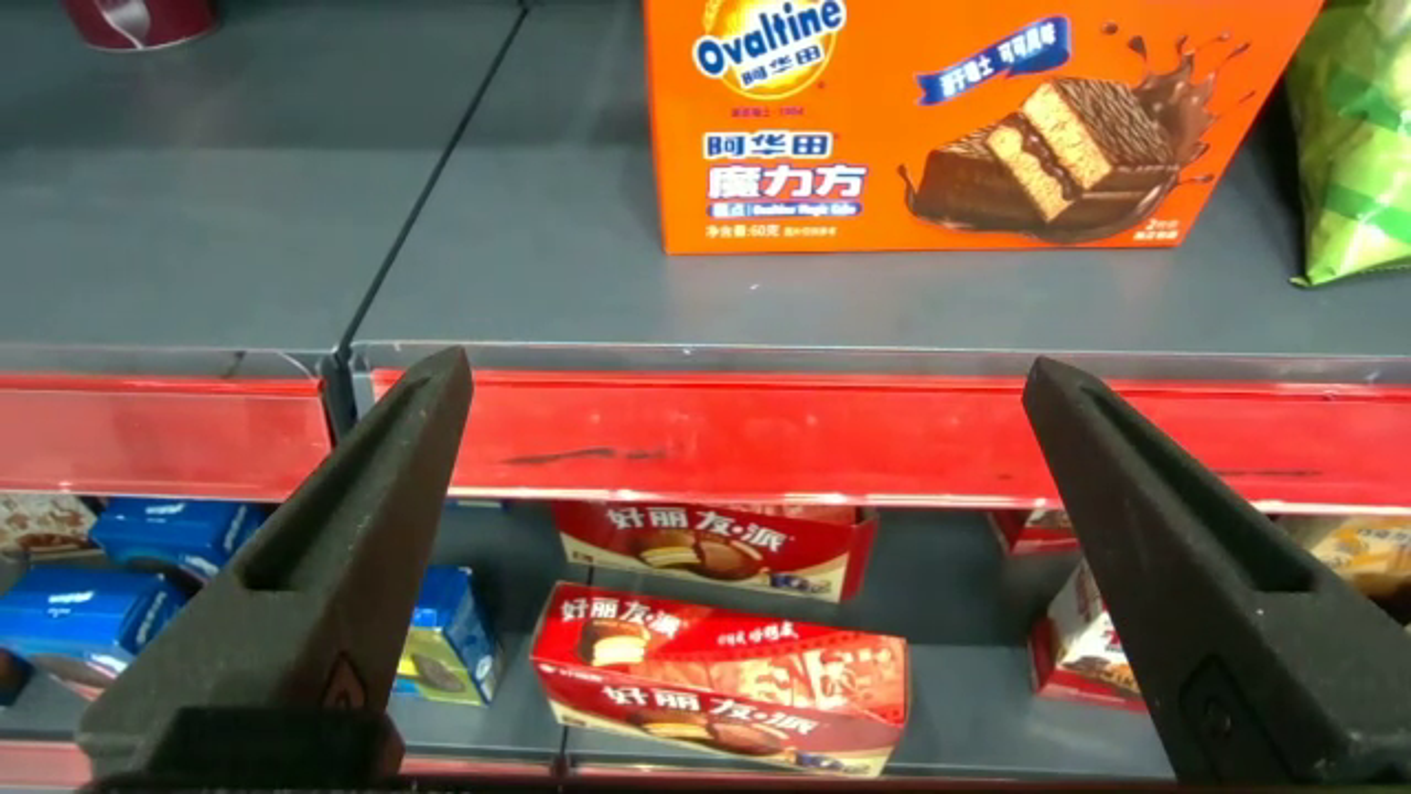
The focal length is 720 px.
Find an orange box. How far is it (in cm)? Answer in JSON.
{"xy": [968, 122], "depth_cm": 21.3}
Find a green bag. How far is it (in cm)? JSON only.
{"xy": [1354, 133], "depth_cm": 22.9}
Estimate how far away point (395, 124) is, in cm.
32.0
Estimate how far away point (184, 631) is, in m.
0.068
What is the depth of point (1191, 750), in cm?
8.0
